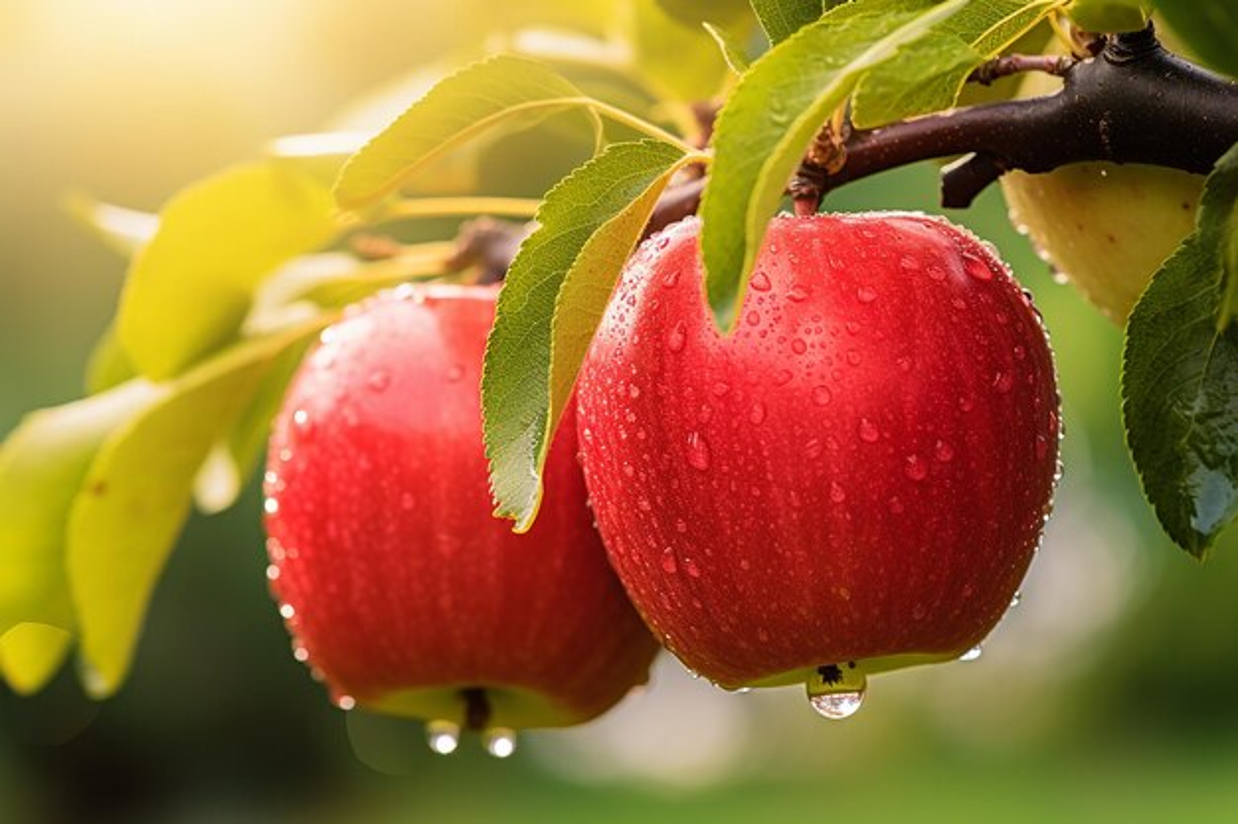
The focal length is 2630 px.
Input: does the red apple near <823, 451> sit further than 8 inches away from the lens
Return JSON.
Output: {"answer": true}
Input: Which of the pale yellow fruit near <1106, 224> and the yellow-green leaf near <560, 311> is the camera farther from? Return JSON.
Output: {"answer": "pale yellow fruit"}
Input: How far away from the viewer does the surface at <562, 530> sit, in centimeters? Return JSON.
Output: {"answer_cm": 50.3}
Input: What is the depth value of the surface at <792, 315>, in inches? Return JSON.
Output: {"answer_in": 16.5}
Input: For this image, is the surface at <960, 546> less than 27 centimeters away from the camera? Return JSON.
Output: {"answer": false}
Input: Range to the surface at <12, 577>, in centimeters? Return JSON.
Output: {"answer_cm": 54.1}
